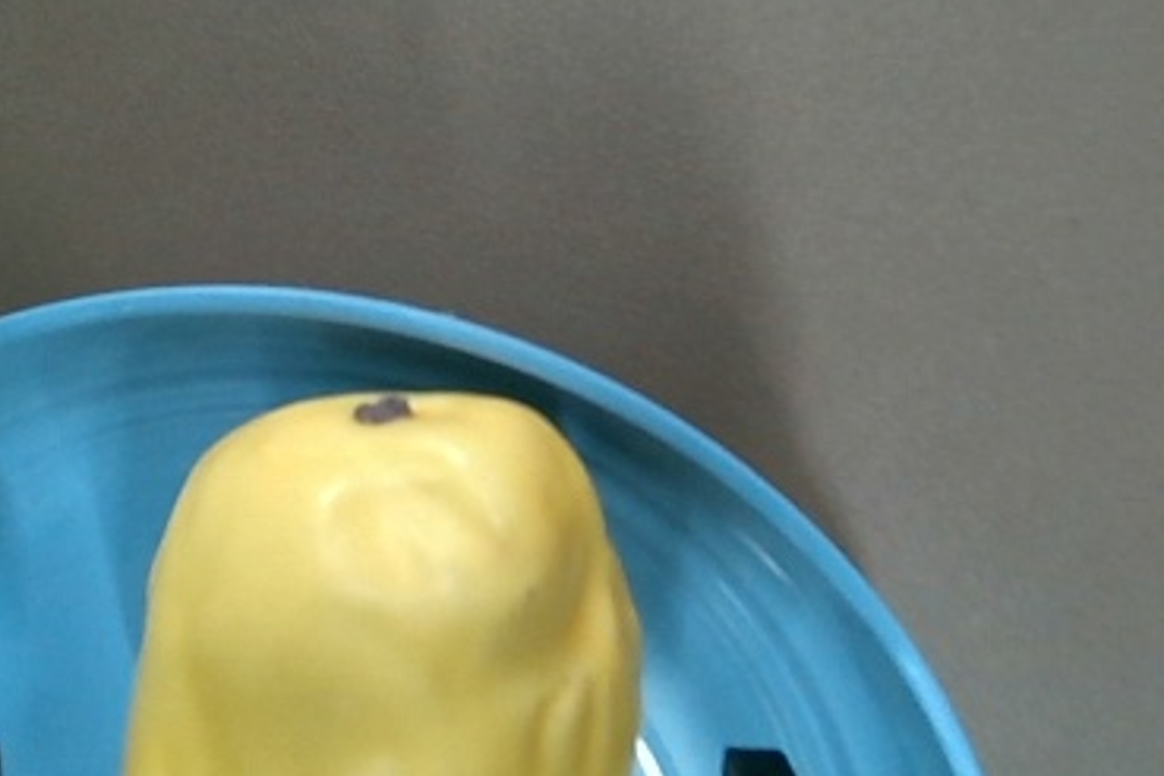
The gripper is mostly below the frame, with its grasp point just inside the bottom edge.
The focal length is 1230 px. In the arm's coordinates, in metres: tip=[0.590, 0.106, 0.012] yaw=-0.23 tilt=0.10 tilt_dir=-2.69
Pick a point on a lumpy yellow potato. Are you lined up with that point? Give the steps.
Lumpy yellow potato: at (380, 717)
Going straight down, the gripper lands at: (372, 774)
Error right in the picture ≈ 0.006 m
Error up in the picture ≈ 0.028 m
Picture right, in the arm's axes = (cos(yaw), sin(yaw)) = (cos(-0.23), sin(-0.23)) = (0.974, -0.228)
Picture up, in the arm's axes = (-sin(yaw), cos(yaw)) = (0.228, 0.974)
Move = error right × picture right + error up × picture up = 0.006 × (0.974, -0.228) + 0.028 × (0.228, 0.974) = (0.012, 0.026) m
Goal = tip + move = (0.590, 0.106) + (0.012, 0.026) = (0.602, 0.132) m
Length of the move = √(0.012² + 0.026²) = 0.029 m
Lined up (within 0.02 m)? 0.029 ≥ 0.02, so no
